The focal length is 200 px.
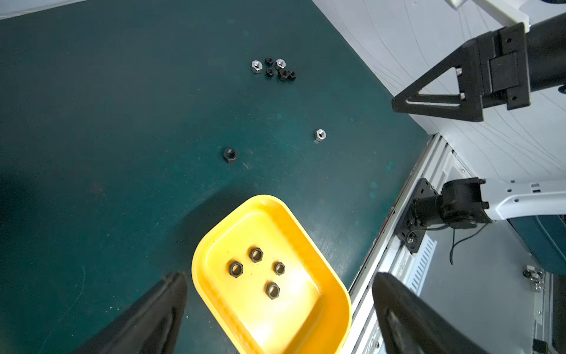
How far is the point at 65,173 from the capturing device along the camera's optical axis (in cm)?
28.3

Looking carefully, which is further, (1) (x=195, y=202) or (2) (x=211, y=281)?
(1) (x=195, y=202)

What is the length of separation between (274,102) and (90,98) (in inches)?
12.78

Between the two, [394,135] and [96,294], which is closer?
[96,294]

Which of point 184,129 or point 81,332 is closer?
point 81,332

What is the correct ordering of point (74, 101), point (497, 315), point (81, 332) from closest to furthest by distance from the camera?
point (81, 332)
point (74, 101)
point (497, 315)

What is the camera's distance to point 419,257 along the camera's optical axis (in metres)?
0.465

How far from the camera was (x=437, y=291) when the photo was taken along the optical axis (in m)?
0.456

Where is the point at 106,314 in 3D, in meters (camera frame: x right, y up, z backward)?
(-0.225, -0.174, -0.258)

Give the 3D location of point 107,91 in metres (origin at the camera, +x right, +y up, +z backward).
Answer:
(-0.291, 0.125, -0.333)

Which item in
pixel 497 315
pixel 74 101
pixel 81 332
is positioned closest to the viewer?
pixel 81 332

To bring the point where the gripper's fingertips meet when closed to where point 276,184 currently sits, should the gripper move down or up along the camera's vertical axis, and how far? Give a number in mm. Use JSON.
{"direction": "up", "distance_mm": 25}

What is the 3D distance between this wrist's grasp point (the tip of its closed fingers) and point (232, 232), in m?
0.260

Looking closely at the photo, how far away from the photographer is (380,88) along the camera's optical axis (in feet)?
1.989

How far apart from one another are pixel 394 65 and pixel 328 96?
26.8 cm

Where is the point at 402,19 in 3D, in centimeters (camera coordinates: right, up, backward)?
(33.0, 38.3, -53.2)

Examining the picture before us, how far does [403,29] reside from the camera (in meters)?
0.543

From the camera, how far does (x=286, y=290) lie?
0.342 m

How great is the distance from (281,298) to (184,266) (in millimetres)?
166

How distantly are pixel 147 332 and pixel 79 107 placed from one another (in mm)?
393

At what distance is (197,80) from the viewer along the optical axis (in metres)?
0.397

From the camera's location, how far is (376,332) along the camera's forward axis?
0.375 metres

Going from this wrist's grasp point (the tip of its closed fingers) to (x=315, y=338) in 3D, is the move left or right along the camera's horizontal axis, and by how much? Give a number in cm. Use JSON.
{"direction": "right", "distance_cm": 5.7}

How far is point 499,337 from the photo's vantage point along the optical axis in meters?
0.483

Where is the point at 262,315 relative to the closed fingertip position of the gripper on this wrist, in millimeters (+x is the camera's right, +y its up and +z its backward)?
(-29, -166, -223)

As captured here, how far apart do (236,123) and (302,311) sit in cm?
34.5

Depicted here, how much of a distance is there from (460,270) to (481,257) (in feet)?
0.340
